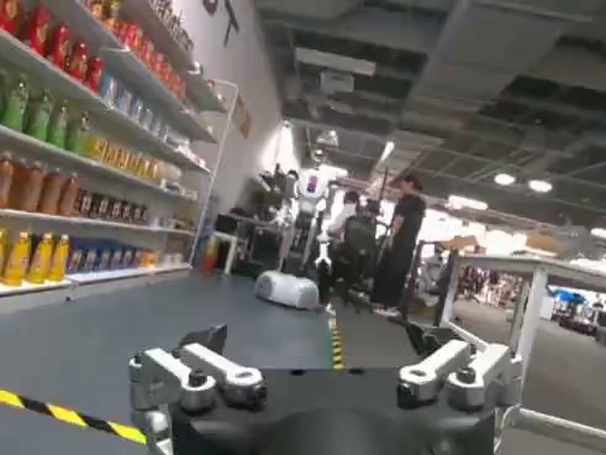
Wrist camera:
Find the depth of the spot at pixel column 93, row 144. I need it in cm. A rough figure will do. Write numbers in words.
two hundred eight centimetres
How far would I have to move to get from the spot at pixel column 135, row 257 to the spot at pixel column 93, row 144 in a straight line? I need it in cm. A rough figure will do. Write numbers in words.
one hundred thirty-one centimetres
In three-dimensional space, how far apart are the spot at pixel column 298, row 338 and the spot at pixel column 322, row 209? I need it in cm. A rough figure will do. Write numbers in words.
one hundred seventy-four centimetres
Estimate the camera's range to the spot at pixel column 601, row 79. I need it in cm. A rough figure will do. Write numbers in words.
four hundred ninety-three centimetres
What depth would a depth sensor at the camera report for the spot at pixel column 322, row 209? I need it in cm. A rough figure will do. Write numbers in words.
four hundred twenty-eight centimetres
